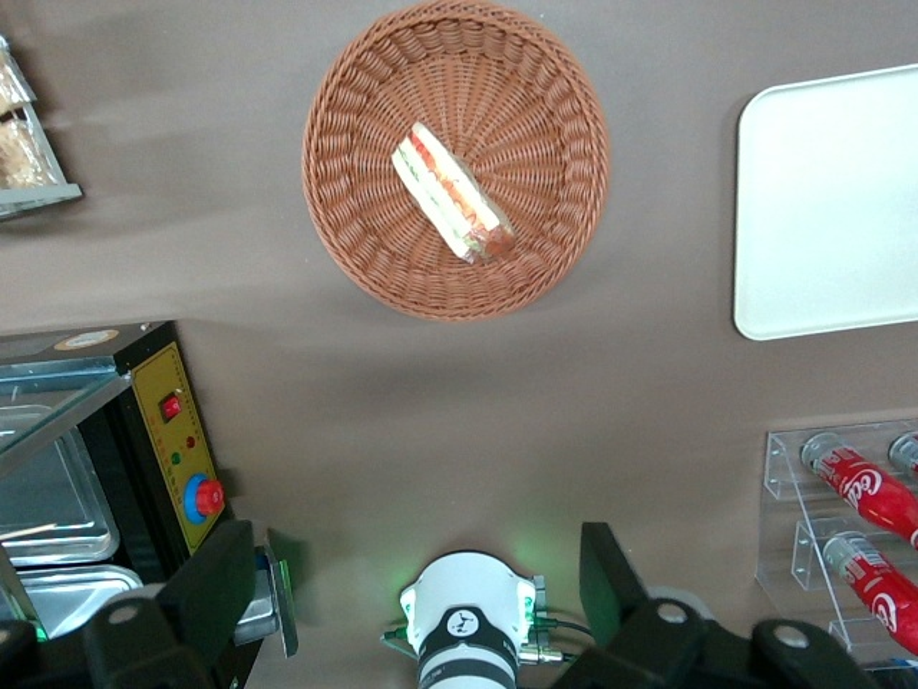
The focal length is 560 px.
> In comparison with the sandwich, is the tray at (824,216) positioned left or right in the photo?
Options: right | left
right
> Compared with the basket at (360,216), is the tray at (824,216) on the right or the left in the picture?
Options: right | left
right
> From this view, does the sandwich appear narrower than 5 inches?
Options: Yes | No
Yes
